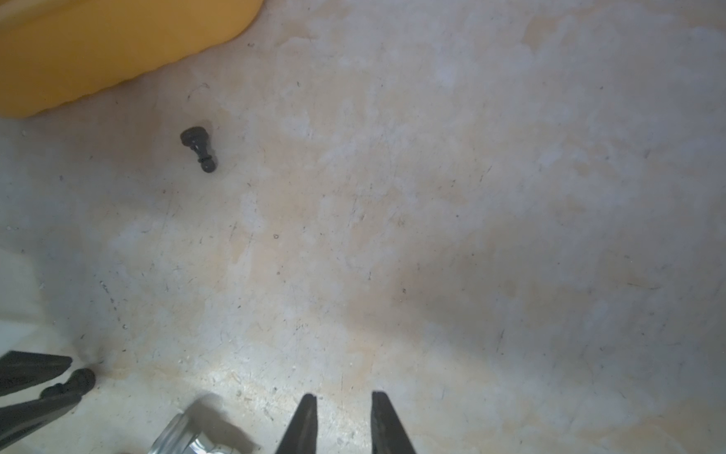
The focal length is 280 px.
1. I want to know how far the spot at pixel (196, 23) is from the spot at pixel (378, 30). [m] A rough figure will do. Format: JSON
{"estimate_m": 0.10}
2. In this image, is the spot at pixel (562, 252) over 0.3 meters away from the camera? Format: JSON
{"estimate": false}
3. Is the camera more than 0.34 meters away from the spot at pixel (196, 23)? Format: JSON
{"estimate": false}
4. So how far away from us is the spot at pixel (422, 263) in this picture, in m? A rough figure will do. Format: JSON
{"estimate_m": 0.16}
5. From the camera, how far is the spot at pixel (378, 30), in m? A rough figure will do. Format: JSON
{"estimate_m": 0.17}
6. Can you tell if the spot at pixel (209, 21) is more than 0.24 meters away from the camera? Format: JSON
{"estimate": false}
